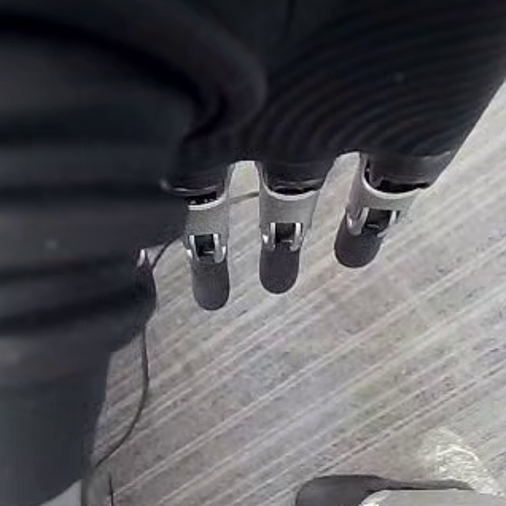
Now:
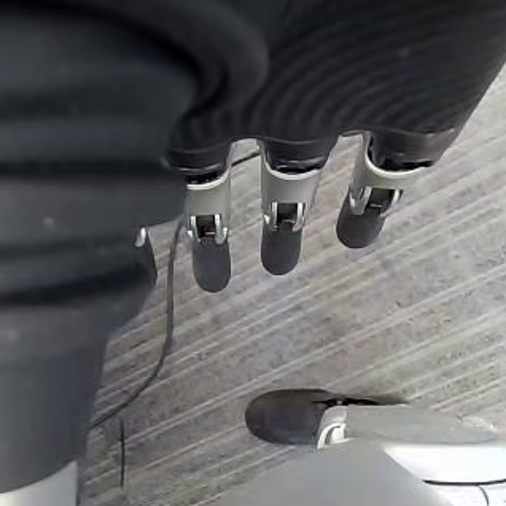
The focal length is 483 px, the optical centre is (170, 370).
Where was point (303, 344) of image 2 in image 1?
[267, 380]
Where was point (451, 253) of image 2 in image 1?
[389, 277]
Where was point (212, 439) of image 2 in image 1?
[194, 482]
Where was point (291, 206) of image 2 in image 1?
moved
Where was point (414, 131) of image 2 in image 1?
on the gripper
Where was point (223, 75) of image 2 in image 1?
on the gripper
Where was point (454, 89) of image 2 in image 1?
on the gripper
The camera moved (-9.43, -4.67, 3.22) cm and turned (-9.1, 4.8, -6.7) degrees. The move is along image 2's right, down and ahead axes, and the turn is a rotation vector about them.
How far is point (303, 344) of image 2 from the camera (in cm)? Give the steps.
Same point in image 1: (267, 380)
Lens distortion: small
Corrected for the turn = (267, 380) rotated by (9.1, -4.8, 6.7) degrees = (229, 312)
Shift in x = 229 − 303 = -74 px
Pixels from centre = 229 − 170 = 59 px
Depth = (focal length × move right − pixels from centre × move ahead) / shift = (483 × (-9.43) − 59 × 3.22) / (-74) = (-4554.69 − 189.98) / (-74) = -4744.67 / (-74) = 64.1 cm
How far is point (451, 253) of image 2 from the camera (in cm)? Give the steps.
Same point in image 1: (389, 277)
Lens distortion: small
Corrected for the turn = (389, 277) rotated by (9.1, -4.8, 6.7) degrees = (363, 224)
Shift in x = 363 − 451 = -88 px
Pixels from centre = 363 − 170 = 193 px
Depth = (focal length × move right − pixels from centre × move ahead) / shift = (483 × (-9.43) − 193 × 3.22) / (-88) = (-4554.69 − 621.46) / (-88) = -5176.15 / (-88) = 58.8 cm
